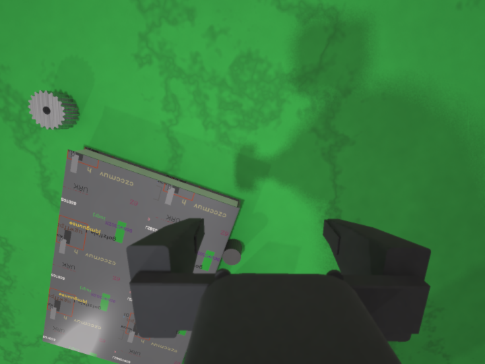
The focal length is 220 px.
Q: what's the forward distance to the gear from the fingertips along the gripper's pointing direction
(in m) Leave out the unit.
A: 0.091
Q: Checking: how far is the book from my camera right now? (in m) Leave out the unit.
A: 0.236
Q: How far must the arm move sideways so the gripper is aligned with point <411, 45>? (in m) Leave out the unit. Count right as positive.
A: 0.131
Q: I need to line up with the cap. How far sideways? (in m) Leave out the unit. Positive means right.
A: -0.024
